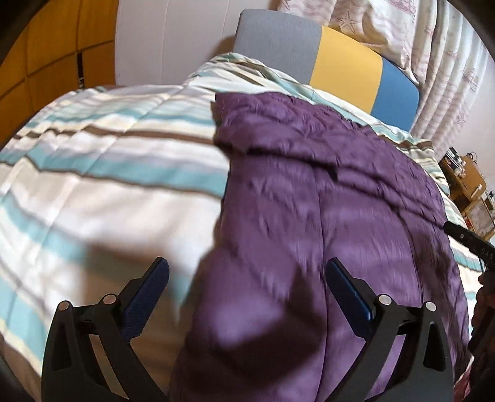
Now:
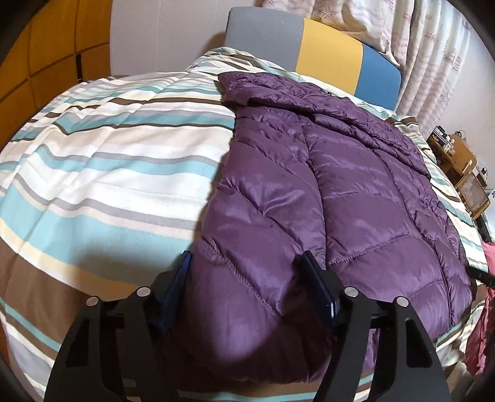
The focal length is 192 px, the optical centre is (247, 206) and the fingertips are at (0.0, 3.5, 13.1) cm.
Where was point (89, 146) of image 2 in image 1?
[52, 205]
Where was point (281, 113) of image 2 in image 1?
[293, 168]
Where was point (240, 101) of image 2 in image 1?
[237, 146]
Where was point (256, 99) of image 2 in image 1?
[260, 147]
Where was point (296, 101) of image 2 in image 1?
[314, 152]
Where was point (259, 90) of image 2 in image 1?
[265, 131]
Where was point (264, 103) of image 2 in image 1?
[270, 152]
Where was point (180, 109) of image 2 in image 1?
[158, 153]
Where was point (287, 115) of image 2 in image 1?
[301, 173]
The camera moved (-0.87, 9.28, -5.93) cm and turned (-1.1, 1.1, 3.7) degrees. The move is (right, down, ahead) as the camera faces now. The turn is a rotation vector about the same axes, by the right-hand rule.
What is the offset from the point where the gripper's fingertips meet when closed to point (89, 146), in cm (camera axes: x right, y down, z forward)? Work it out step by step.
In image 1: (52, 205)
Lens distortion: too large to triangulate
Depth ≈ 18.4 cm
Right of the camera ≈ -21.5 cm
Down from the camera ≈ -8.2 cm
Offset = (right, down, depth) − fingertips = (-21.5, -8.2, 18.4) − (0.0, 3.5, 13.1) = (-21.5, -11.7, 5.3) cm
Would the fingertips close on that exact spot? no
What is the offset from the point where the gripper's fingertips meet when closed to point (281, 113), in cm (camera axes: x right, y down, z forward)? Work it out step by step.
In image 1: (293, 168)
Lens distortion: too large to triangulate
Depth ≈ 25.3 cm
Right of the camera ≈ 5.0 cm
Down from the camera ≈ -13.7 cm
Offset = (right, down, depth) − fingertips = (5.0, -13.7, 25.3) − (0.0, 3.5, 13.1) = (5.0, -17.2, 12.2) cm
Would the fingertips close on that exact spot? no
